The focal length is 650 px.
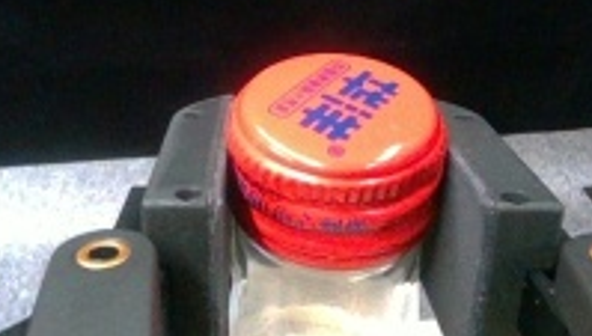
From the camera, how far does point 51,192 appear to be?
1.356m

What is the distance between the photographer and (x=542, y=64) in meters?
1.281

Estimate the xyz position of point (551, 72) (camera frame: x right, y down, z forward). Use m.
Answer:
(0.503, -0.190, 1.299)

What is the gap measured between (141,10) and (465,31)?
1.954 feet

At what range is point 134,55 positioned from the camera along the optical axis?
3.844ft

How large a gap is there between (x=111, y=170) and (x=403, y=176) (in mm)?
1397

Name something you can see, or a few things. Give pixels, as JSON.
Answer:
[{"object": "cap", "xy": [337, 152]}]

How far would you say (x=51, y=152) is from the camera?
4.291ft

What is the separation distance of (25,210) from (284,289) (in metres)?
1.342

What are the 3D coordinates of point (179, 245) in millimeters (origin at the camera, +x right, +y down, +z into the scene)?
(-14, 9, 79)

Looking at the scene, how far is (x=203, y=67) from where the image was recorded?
1.203 metres

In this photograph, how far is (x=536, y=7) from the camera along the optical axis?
119.2cm

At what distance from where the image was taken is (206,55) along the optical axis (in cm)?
118.7

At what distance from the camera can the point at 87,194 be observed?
1352 mm
